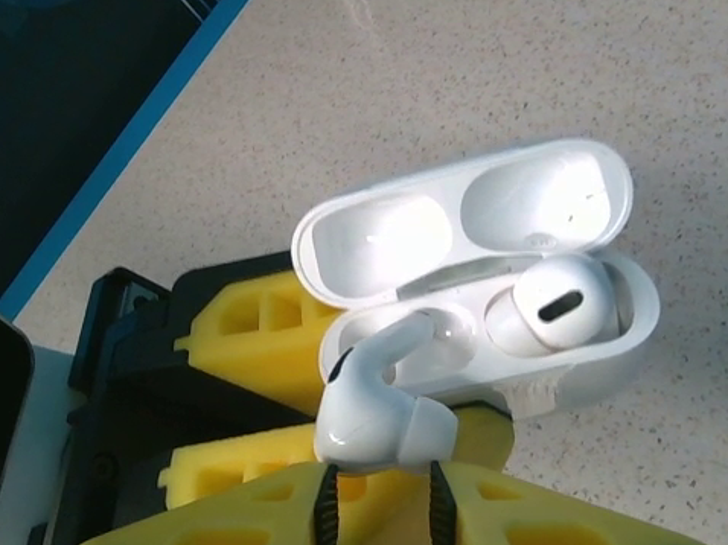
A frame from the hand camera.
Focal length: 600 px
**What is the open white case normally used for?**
Storing and charging wireless earbuds

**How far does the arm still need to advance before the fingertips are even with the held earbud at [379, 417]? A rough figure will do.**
Around 6 millimeters forward.

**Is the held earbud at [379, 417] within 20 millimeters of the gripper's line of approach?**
Yes

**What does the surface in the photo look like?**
It is a pale, speckled surface.

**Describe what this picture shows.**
Yellow gripper fingers are at a white earbud above an open white case that has another earbud in it, with a second yellow and black gripper at the case.

